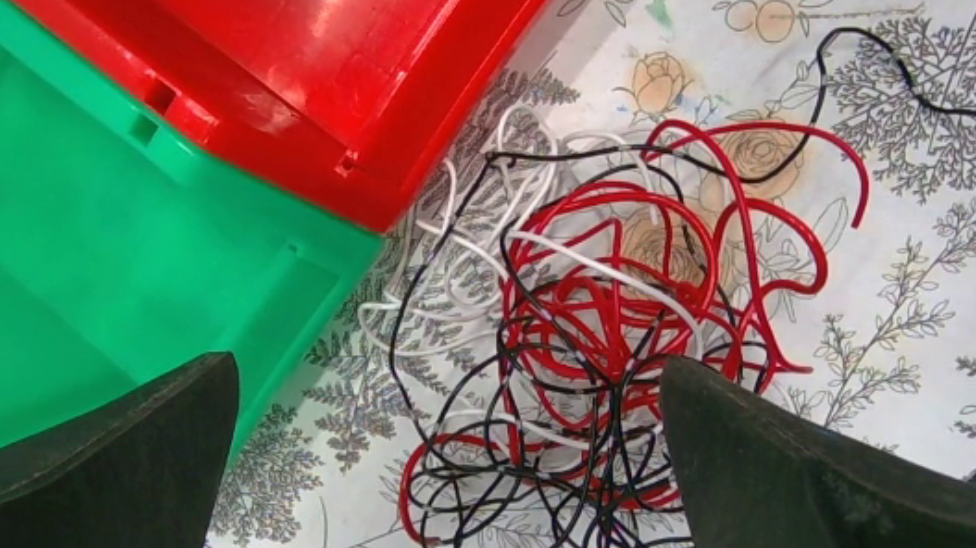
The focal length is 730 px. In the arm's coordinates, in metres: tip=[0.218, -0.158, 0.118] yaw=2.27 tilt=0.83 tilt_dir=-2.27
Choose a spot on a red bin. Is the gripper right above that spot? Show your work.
Red bin: at (312, 0)
Going straight down, the gripper lands at: (500, 326)
Error right in the image ≈ -0.068 m
Error up in the image ≈ 0.109 m
Image right, in the arm's axes = (cos(yaw), sin(yaw)) = (cos(2.27), sin(2.27)) = (-0.644, 0.765)
Image up, in the arm's axes = (-sin(yaw), cos(yaw)) = (-0.765, -0.644)
Move = error right · image right + error up · image up = -0.068 · (-0.644, 0.765) + 0.109 · (-0.765, -0.644) = (-0.040, -0.122) m
Goal = tip + move = (0.218, -0.158) + (-0.040, -0.122) = (0.178, -0.280) m
Length of the move = √((-0.040)² + (-0.122)²) = 0.128 m
Lined up (within 0.02 m)? 0.128 ≥ 0.02, so no
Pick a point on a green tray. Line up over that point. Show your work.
Green tray: at (69, 250)
Going straight down, the gripper lands at: (500, 326)
Error right in the image ≈ -0.169 m
Error up in the image ≈ 0.023 m
Image right, in the arm's axes = (cos(yaw), sin(yaw)) = (cos(2.27), sin(2.27)) = (-0.644, 0.765)
Image up, in the arm's axes = (-sin(yaw), cos(yaw)) = (-0.765, -0.644)
Move = error right · image right + error up · image up = -0.169 · (-0.644, 0.765) + 0.023 · (-0.765, -0.644) = (0.091, -0.144) m
Goal = tip + move = (0.218, -0.158) + (0.091, -0.144) = (0.309, -0.302) m
Length of the move = √(0.091² + (-0.144)²) = 0.170 m
Lined up to begin with (within 0.02 m)? 0.170 ≥ 0.02, so no
